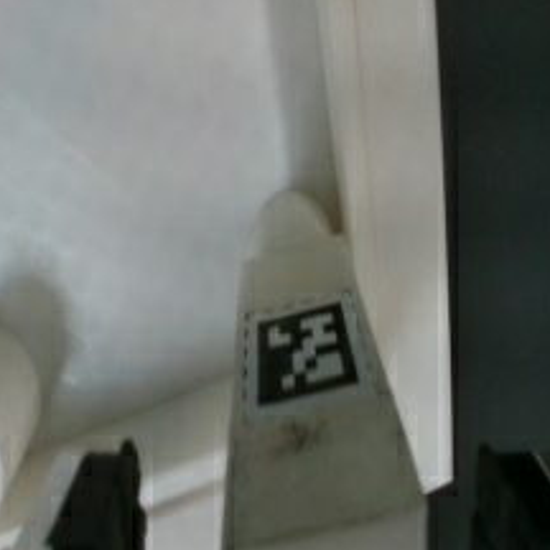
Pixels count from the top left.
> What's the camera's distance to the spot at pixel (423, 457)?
14cm.
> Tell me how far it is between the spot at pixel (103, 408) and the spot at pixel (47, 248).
4cm.
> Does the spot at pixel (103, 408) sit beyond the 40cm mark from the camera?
Nope.
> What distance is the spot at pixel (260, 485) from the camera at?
7cm.
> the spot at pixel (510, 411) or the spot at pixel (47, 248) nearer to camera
The spot at pixel (47, 248).
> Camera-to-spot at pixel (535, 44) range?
14cm.
